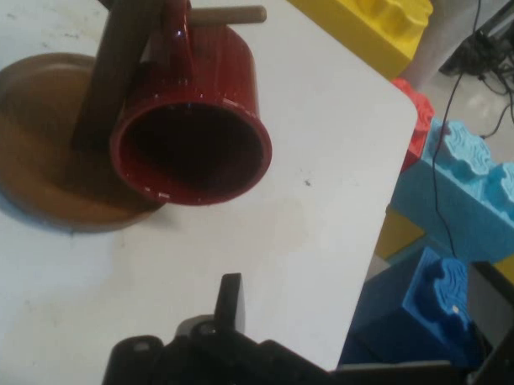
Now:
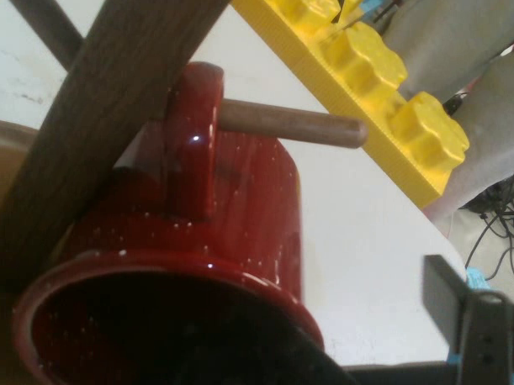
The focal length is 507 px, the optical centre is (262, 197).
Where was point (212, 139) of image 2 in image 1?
[186, 32]
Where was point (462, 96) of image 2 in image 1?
out of view
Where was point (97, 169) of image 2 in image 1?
[133, 61]
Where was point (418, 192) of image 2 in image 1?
[392, 60]
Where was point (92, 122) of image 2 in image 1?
[126, 34]
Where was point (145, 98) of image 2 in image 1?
[149, 16]
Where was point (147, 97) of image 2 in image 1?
[150, 16]
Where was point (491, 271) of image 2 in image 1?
[492, 128]
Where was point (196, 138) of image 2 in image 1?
[179, 33]
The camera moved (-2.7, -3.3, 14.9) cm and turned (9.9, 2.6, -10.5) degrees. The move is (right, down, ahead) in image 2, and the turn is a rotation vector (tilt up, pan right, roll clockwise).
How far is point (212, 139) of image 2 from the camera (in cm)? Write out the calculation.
Match in image 1: (186, 32)
Lens distortion: small
Corrected for the turn = (186, 32) rotated by (-9.9, -2.6, 10.5) degrees = (189, 111)
Parallax in y = 111 - 139 = -28 px
Pixels from centre = 111 - 197 = -86 px
Depth = (focal length * move down - pixels from centre * move ahead) / parallax = (507 * (-3.3) - (-86) * 14.9) / (-28) = (-1673.1 - (-1281.4)) / (-28) = -391.7 / (-28) = 14.0 cm
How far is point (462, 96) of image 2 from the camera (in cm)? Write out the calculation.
Match in image 1: out of view, so can't triangulate
Estimated depth: about 102.1 cm
